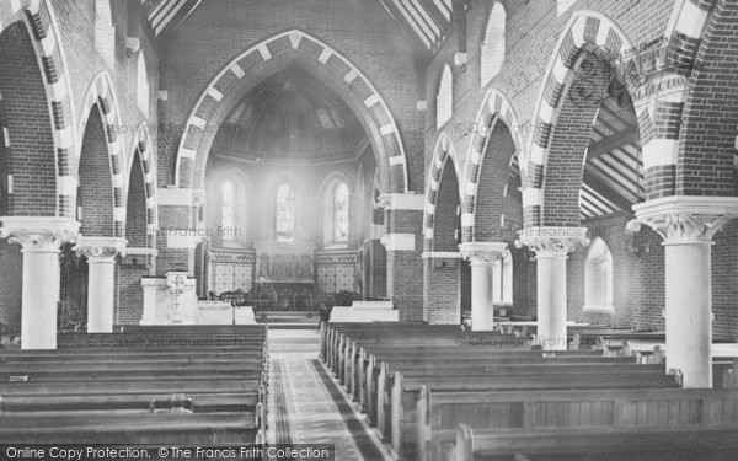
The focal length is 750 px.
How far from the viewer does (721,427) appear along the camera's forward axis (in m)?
4.96

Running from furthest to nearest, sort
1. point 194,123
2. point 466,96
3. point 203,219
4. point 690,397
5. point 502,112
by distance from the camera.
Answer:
1. point 203,219
2. point 194,123
3. point 466,96
4. point 502,112
5. point 690,397

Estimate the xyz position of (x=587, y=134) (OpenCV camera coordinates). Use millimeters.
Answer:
(3895, -1712, 13438)

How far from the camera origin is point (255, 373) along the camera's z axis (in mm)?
8219

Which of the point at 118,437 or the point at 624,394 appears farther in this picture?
the point at 624,394

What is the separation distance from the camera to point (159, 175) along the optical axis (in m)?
22.4

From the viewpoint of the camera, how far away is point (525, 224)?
14.0m

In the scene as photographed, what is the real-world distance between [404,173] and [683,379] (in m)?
16.0

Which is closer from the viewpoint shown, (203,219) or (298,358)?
(298,358)

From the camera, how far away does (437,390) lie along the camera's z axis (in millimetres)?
7867

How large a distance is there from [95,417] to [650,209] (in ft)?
22.3

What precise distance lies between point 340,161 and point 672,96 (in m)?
26.4

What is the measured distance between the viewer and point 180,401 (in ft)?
20.6

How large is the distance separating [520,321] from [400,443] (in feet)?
56.9

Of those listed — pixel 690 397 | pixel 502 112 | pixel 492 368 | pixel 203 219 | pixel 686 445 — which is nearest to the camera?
pixel 686 445

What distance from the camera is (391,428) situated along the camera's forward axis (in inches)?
347

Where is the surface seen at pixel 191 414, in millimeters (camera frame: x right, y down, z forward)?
(-1249, 1297, 5293)

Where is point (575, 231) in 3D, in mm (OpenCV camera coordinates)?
(3733, 22, 13648)

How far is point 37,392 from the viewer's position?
6.77 meters

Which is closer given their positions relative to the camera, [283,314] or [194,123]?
[194,123]

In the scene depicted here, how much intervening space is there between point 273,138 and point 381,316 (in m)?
14.6

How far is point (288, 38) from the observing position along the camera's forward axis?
75.8ft

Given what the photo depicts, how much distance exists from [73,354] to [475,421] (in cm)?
529
